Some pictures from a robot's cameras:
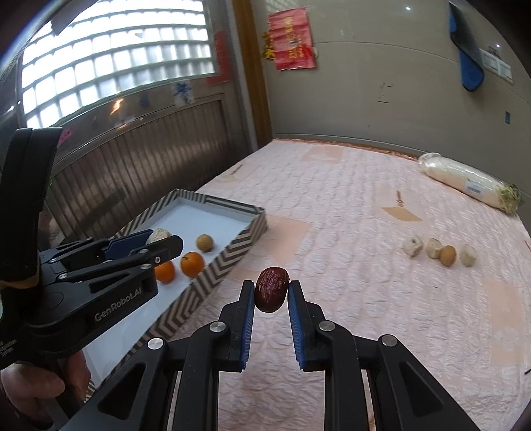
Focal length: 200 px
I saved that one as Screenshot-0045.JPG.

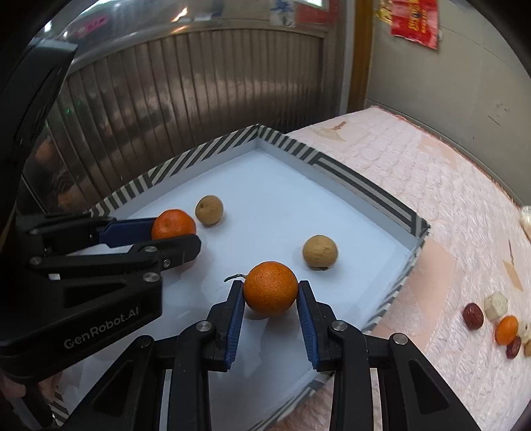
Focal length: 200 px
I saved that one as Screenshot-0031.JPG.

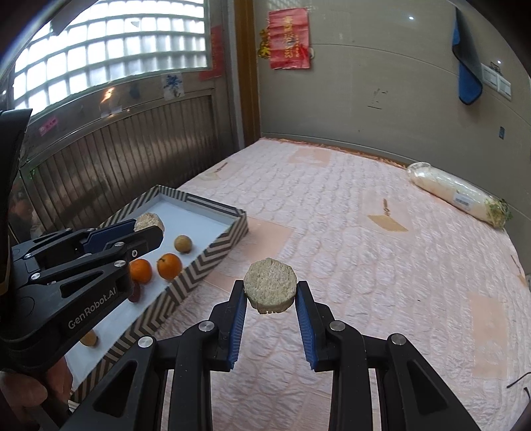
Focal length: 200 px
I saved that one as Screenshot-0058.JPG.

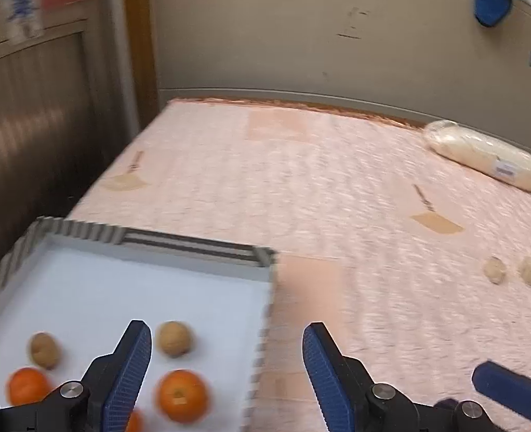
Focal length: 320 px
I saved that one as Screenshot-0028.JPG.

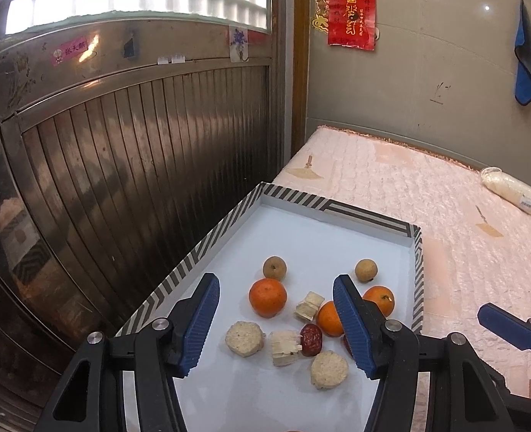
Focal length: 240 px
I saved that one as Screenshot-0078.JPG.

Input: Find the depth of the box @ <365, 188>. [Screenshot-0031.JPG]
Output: About 6.4 inches.
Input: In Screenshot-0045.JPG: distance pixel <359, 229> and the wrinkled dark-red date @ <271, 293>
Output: About 8.6 inches.
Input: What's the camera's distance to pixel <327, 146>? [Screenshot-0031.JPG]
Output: About 10.4 inches.
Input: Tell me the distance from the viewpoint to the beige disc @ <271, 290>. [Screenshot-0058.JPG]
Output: About 4.3 inches.
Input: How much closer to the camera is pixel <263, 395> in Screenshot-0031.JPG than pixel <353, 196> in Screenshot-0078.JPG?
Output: 10.6 inches.
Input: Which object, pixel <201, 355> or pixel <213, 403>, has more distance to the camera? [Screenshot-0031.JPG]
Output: Pixel <213, 403>.
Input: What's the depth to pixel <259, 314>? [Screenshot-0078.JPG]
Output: About 8.0 inches.
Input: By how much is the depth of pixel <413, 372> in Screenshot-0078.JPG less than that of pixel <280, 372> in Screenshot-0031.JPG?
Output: 2.2 inches.
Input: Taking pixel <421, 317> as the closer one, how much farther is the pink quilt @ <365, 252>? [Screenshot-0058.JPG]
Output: About 3.3 inches.
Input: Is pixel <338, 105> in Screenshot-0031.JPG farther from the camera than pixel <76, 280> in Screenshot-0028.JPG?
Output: Yes.
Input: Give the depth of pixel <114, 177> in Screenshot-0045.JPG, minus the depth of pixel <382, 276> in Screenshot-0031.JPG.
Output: 9.0 inches.
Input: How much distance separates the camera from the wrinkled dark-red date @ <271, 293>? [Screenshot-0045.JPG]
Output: About 4.3 inches.
